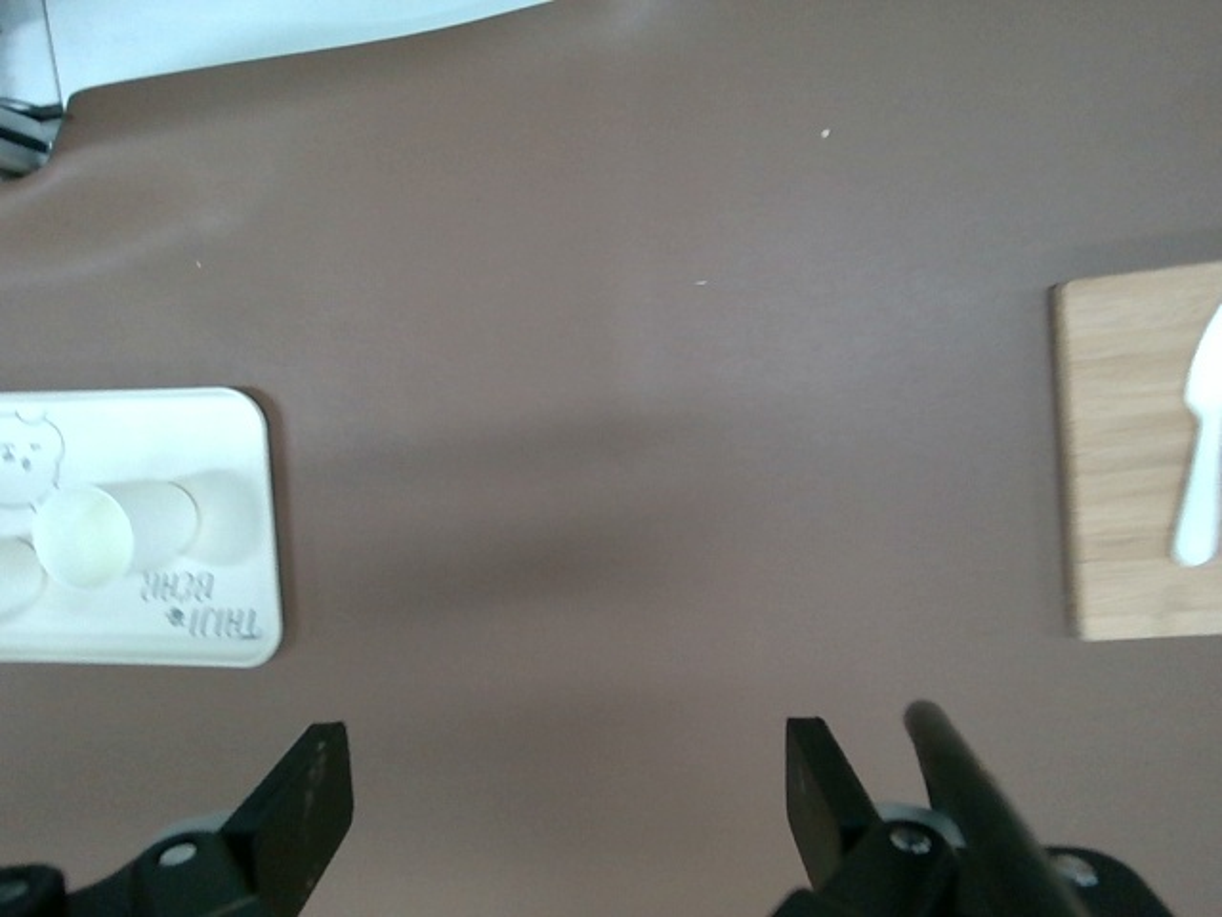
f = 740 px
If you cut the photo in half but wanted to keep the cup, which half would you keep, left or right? Left.
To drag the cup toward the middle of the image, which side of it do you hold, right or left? Right.
